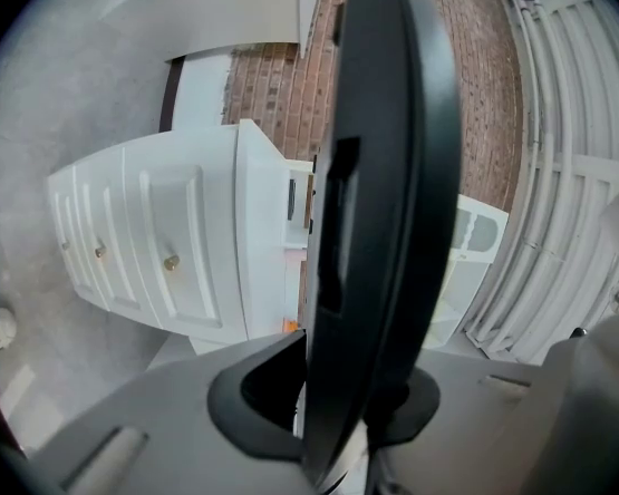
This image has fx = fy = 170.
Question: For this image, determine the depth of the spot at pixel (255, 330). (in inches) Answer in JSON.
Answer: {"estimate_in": 12.3}

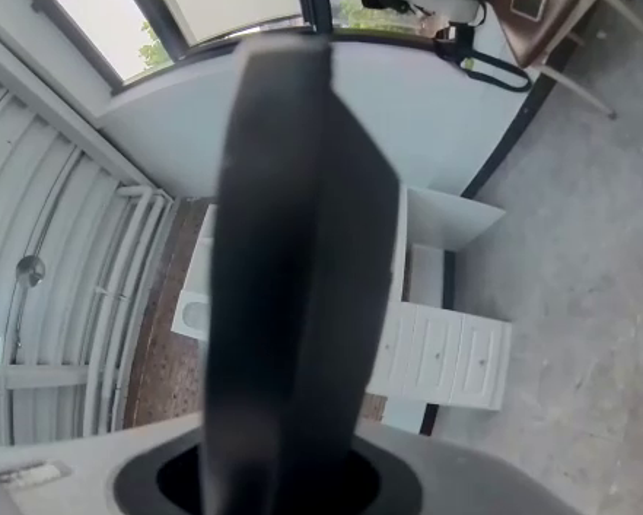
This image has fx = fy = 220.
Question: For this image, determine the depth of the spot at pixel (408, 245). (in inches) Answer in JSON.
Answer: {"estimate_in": 66.0}

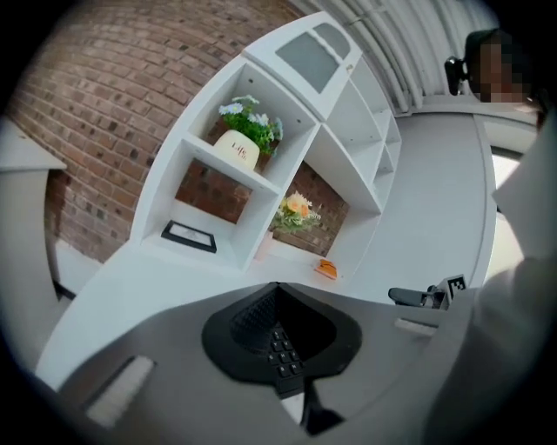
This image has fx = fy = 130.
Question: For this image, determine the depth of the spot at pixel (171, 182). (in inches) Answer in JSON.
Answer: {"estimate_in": 11.2}

